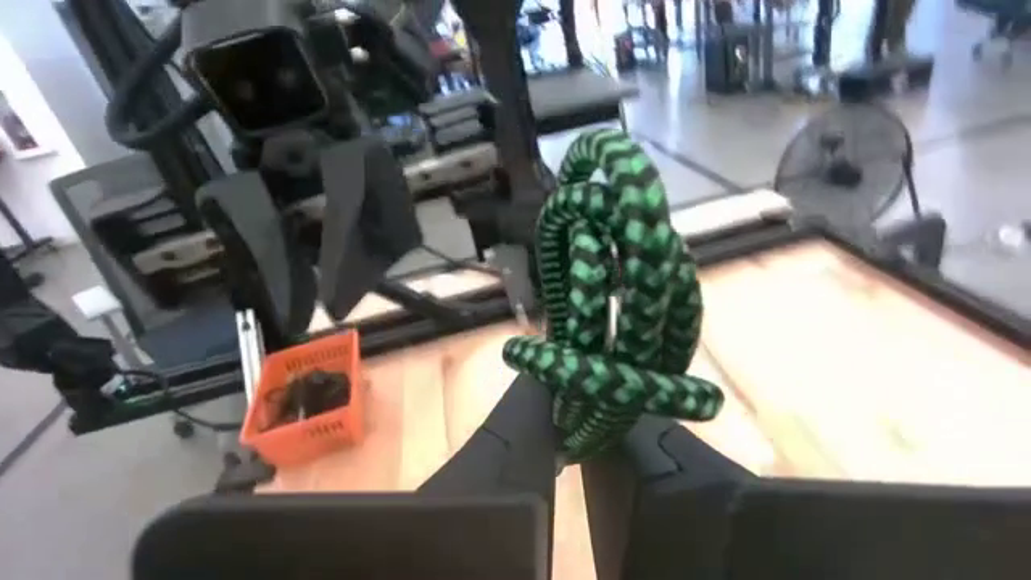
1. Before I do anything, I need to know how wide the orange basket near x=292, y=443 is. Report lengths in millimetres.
119 millimetres
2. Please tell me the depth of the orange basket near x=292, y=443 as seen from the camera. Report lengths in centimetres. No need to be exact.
51 centimetres
